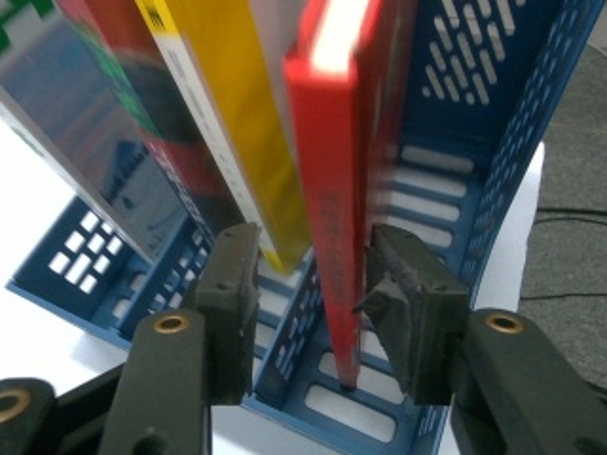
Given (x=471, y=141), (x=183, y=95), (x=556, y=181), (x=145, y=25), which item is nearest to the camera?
(x=145, y=25)

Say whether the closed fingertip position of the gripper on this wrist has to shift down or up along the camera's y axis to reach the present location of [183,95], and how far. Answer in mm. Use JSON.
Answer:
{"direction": "up", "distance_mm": 64}

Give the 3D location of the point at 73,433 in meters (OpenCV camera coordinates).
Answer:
(-0.034, 0.031, 0.059)

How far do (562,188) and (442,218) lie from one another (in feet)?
3.10

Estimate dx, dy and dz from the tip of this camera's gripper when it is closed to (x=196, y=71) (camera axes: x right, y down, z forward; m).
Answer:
(-0.043, -0.070, 0.045)

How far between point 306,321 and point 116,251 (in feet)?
0.54

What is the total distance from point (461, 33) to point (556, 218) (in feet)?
3.07

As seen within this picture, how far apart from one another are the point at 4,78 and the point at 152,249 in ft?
0.49

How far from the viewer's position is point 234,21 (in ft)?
0.54

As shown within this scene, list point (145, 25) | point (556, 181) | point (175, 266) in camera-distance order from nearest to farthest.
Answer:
point (145, 25) → point (175, 266) → point (556, 181)

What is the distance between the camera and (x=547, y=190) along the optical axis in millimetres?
1090

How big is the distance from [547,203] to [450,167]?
2.846 feet

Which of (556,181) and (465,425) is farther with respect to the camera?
(556,181)

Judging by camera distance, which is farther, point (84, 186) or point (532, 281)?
point (532, 281)

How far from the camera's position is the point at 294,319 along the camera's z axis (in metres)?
0.23

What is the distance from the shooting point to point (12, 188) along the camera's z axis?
1.290 feet

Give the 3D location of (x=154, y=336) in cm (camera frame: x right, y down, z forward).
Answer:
(-2.4, 1.7, 6.4)

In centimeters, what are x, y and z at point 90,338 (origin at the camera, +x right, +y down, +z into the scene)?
(-16.5, 8.6, 30.6)

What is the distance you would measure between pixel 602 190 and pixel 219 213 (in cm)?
115.1

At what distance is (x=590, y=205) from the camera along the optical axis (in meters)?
1.05

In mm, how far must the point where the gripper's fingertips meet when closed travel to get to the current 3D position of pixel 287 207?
156

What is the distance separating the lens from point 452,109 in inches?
12.87

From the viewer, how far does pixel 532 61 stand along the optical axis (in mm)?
270

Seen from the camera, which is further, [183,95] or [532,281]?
[532,281]

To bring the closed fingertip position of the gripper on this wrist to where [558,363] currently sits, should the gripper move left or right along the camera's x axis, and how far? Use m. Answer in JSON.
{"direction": "right", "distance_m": 0.035}

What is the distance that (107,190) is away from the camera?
24.2cm

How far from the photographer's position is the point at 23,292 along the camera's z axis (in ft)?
0.76
